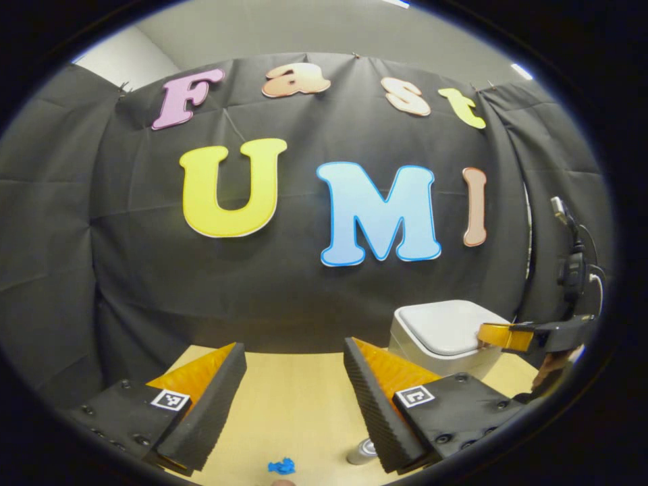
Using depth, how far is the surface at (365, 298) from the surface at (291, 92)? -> Roughly 84.5 cm.
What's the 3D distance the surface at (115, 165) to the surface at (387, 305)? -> Roughly 116.2 cm.
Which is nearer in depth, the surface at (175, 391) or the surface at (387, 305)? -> The surface at (175, 391).
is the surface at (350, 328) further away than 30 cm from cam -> Yep.
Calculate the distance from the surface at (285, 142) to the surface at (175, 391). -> Roughly 70.9 cm.
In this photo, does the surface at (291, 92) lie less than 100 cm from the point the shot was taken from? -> Yep.
